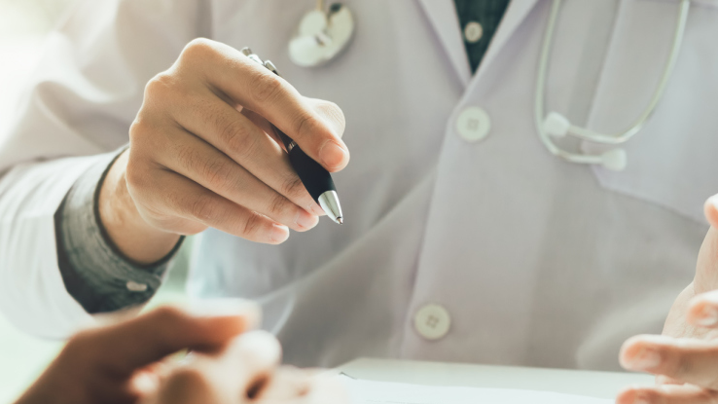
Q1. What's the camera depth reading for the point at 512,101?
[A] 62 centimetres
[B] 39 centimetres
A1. A

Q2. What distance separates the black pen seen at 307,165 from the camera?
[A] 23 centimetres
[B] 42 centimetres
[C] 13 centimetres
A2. B

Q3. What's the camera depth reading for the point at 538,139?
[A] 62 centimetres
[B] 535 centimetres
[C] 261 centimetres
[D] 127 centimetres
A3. A

